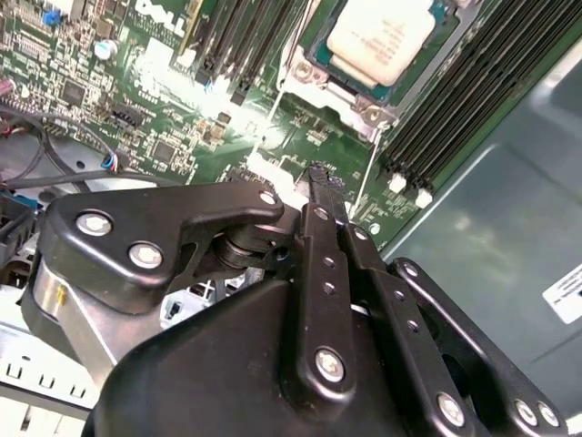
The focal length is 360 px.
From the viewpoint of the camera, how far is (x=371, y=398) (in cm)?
6.9

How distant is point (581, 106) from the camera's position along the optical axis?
16.9 centimetres

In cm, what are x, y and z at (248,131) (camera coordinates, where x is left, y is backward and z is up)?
(2.4, -21.6, 5.1)

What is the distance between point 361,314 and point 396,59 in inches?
5.68

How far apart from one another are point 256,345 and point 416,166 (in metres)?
0.182

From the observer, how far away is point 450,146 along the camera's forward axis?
0.214 meters

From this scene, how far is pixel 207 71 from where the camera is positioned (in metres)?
0.183

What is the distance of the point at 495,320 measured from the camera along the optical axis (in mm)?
157

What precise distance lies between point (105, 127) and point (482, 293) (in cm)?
22.6

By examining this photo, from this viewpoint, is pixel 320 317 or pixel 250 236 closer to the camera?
pixel 320 317

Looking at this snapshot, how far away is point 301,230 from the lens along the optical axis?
107 millimetres

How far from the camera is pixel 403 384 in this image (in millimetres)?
71

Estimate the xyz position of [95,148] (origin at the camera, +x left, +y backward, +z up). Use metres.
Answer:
(0.121, -0.225, 0.043)

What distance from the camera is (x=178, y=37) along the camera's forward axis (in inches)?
7.43

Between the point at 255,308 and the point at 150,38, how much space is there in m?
0.173

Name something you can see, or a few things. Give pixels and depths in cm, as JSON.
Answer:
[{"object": "cpu", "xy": [381, 37], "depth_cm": 17.9}, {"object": "motherboard", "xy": [164, 101], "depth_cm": 20.7}]

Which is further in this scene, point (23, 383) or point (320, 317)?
point (23, 383)

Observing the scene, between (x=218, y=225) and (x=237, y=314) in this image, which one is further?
(x=218, y=225)
